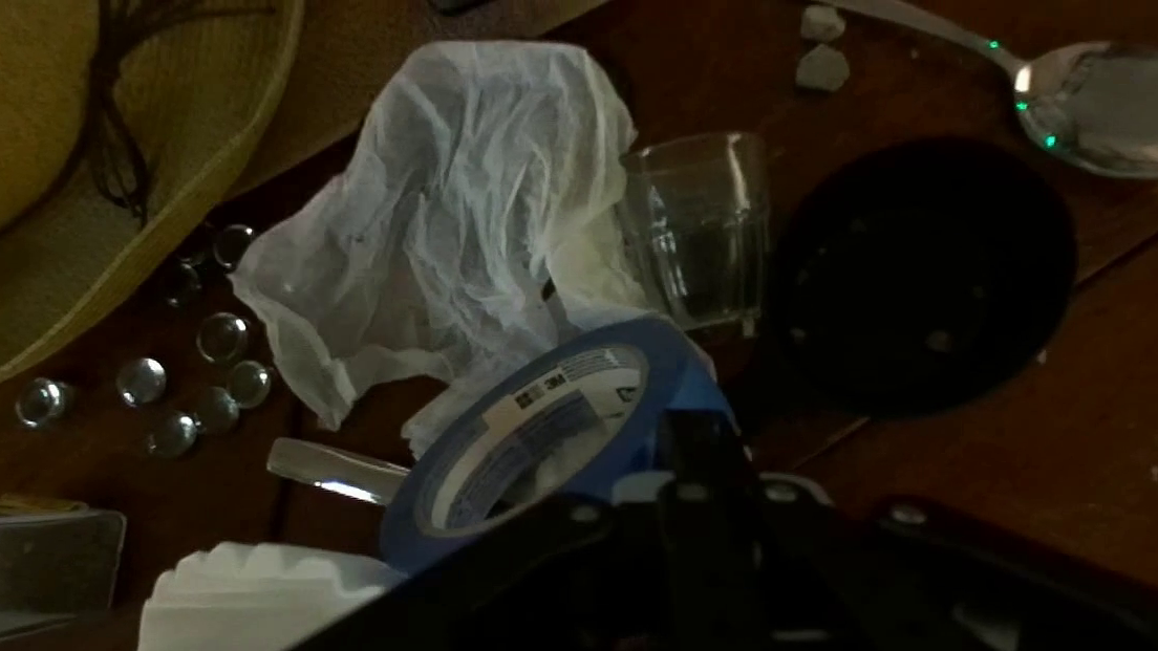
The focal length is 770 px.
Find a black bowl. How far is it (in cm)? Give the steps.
Position in the image: (925, 283)
Edge pixels: (824, 180), (1018, 374)
Size in the image = √((1018 - 824)² + (374 - 180)²) = 274 px
True size ≈ 8.6 cm
Depth = focal length · true size / size in the image = 770 · 8.6 / 274 = 24.2 cm
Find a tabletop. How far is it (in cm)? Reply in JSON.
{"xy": [1130, 461], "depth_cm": 24.8}
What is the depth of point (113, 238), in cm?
31.0
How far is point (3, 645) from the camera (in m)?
0.319
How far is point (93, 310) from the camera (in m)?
0.286
